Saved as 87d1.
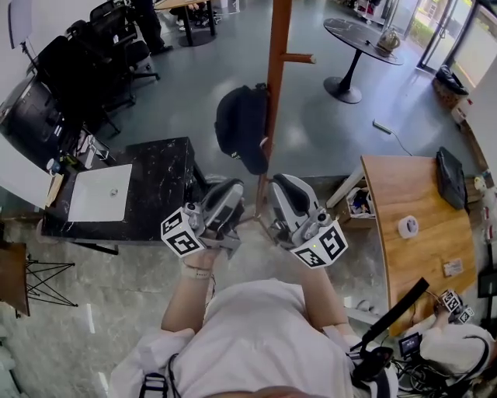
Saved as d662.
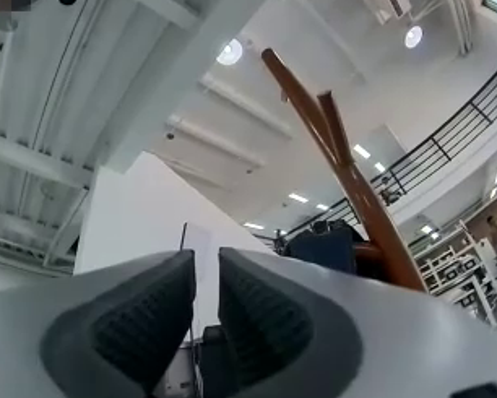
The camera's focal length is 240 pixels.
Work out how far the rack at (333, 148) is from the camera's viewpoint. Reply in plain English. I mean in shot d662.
Approximately 31 cm.
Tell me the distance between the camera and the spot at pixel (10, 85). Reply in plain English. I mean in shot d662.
127 cm, roughly.
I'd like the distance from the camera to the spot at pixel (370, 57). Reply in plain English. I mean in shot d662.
Around 541 cm.
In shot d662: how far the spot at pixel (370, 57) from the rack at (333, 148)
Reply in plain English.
Somewhere around 688 cm.
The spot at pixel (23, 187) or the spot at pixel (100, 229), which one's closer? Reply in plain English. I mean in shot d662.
The spot at pixel (100, 229), it seems.
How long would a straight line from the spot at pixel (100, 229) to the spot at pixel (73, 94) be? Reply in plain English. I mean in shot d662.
approx 115 cm
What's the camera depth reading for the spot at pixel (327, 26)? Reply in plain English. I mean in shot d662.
450 cm from the camera.
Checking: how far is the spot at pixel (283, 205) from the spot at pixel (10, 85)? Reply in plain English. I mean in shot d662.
990 cm or so.
